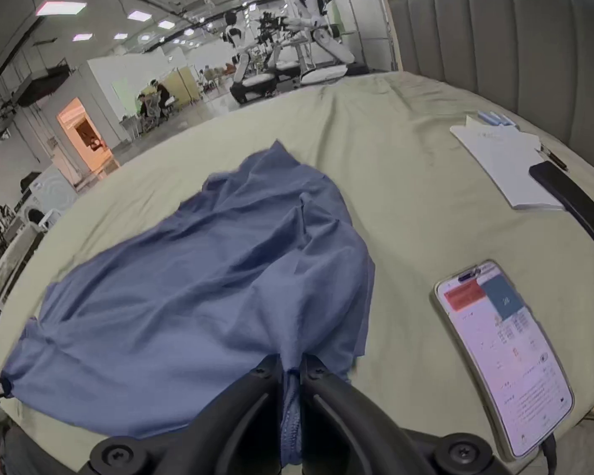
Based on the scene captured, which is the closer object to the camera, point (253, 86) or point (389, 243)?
point (389, 243)

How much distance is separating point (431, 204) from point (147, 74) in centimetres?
891.1

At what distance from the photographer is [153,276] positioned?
26.1 cm

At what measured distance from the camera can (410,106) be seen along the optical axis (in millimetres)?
459

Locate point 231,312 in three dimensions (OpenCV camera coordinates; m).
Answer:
(-0.046, 0.053, 0.158)

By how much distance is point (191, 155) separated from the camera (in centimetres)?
59.9

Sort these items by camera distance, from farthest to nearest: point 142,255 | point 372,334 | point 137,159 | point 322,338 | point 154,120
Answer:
point 154,120 → point 137,159 → point 142,255 → point 372,334 → point 322,338

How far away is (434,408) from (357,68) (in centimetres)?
266.7

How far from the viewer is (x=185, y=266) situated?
0.25m

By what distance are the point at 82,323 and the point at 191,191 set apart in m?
0.30

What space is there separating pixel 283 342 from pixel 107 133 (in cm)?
845.0

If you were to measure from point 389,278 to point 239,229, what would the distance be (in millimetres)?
173

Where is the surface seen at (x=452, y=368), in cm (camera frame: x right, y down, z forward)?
(11.1, 8.9, 12.7)

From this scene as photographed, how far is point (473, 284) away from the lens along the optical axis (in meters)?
0.15

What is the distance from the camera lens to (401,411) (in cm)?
11.9

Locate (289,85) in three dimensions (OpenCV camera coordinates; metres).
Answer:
(-0.113, -2.640, 3.620)

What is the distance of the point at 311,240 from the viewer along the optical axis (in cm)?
18.2

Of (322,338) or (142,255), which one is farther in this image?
(142,255)

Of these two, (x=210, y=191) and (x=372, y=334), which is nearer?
(x=372, y=334)

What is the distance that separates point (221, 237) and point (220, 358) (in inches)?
6.44

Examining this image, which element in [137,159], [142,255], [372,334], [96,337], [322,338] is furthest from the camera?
[137,159]

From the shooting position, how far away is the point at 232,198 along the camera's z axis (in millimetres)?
322

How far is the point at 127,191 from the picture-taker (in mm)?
584
